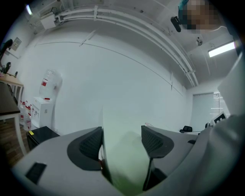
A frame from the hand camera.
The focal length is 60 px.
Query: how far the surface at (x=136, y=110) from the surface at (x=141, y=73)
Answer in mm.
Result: Straight line: 719mm.
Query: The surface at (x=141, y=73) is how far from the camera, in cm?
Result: Its depth is about 108.9cm.
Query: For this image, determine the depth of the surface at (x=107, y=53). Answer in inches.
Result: It's about 36.8in away.
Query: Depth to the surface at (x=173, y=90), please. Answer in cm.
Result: The surface at (x=173, y=90) sits about 137.5cm away.
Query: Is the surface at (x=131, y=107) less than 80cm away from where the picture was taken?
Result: No
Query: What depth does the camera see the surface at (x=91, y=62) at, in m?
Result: Looks like 0.853m.
